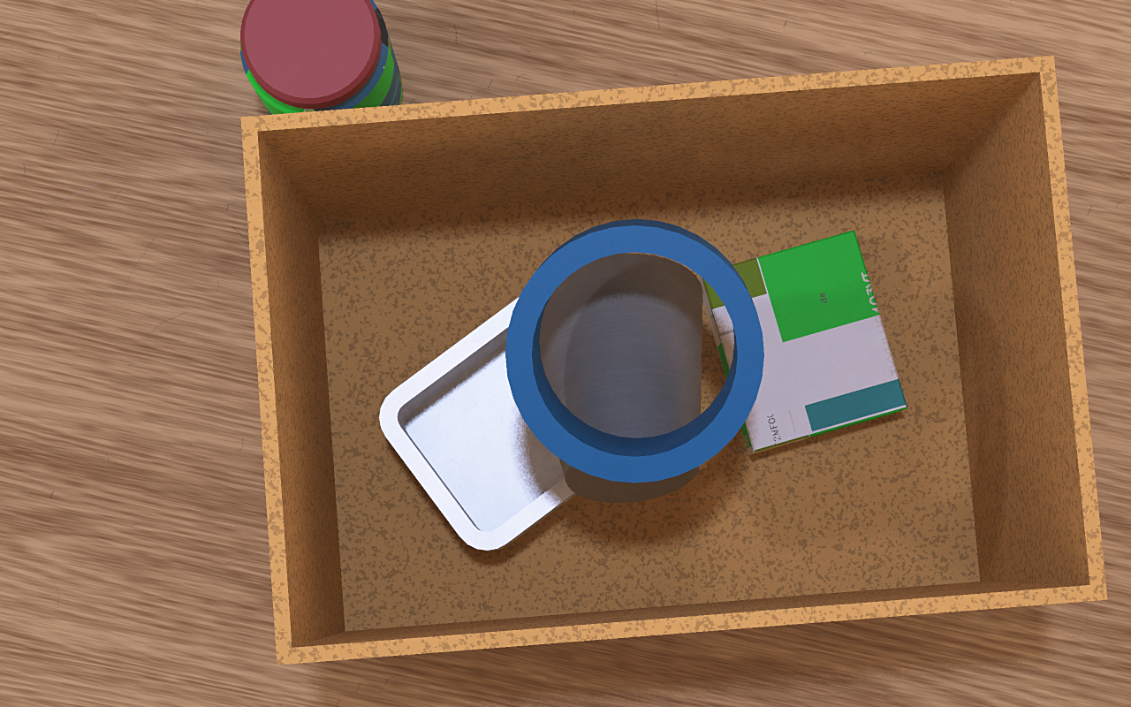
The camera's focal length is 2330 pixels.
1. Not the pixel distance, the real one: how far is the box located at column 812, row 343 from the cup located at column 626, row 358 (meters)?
0.141 metres.
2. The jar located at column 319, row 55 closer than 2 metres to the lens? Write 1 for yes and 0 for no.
1
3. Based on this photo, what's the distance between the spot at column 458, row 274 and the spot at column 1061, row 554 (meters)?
0.321 metres.
